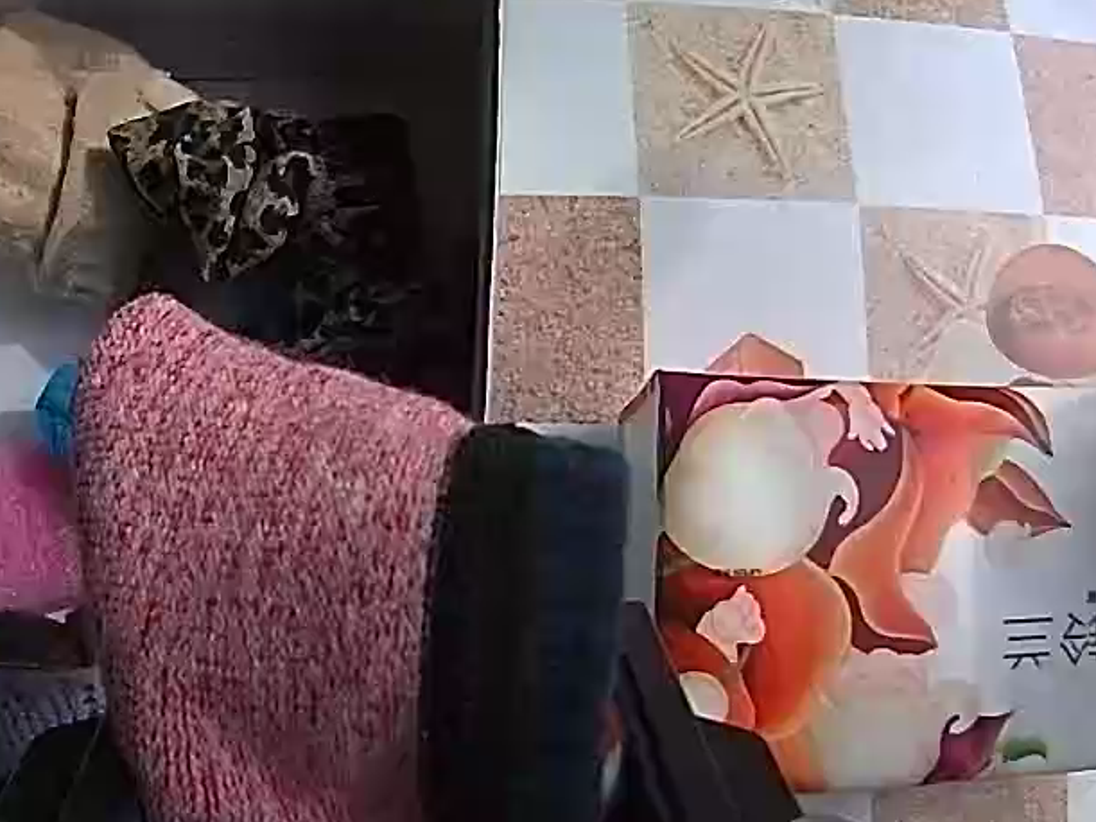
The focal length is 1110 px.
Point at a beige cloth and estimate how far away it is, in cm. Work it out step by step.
Location: (18, 166)
Edge pixels: (13, 256), (89, 29)
Size in pixels = √((89 − 13)² + (256 − 29)²) = 239 px
Physical size ≈ 6.1 cm
Distance = focal length × physical size / size in pixels = 1110 × 6.1 / 239 = 28.3 cm
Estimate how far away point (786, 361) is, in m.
0.293
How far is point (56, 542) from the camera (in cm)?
26.4
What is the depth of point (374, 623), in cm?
8.6
